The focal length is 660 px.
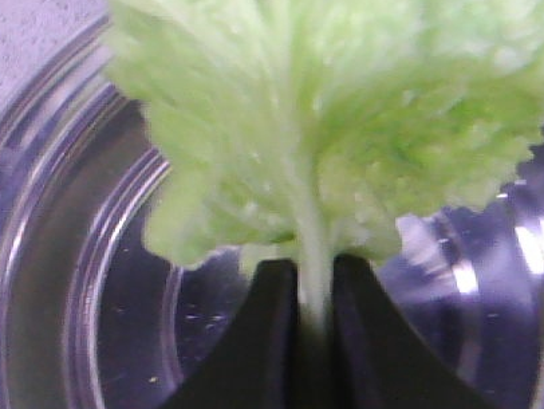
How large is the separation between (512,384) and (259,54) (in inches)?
7.65

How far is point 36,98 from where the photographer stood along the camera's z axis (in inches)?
7.53

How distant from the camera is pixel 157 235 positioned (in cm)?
12.4

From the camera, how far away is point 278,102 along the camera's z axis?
0.351 feet

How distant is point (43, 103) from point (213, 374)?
13.3 centimetres

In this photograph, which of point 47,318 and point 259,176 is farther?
point 47,318

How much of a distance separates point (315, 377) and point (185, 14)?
0.06 m

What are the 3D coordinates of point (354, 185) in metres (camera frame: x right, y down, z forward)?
(0.015, -0.003, 0.118)

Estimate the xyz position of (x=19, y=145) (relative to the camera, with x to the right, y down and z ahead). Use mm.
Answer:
(-71, -17, 192)

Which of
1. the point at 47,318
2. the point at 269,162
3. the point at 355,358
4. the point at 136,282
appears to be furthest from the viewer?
the point at 136,282

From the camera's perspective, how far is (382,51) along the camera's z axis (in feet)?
0.34

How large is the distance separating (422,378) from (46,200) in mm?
151

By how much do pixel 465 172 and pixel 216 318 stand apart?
18.5 centimetres

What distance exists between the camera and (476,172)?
0.405 feet

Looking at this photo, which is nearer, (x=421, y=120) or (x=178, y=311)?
(x=421, y=120)

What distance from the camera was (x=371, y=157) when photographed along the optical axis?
121 mm

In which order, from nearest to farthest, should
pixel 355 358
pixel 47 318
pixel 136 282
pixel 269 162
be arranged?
pixel 355 358, pixel 269 162, pixel 47 318, pixel 136 282

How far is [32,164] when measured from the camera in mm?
195

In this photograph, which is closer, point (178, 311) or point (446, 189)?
point (446, 189)

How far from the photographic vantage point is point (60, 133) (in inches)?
7.75

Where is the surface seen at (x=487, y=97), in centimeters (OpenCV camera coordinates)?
(3.7, -1.9, 11.3)

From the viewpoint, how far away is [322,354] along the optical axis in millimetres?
114

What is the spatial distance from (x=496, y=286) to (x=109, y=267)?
149 mm
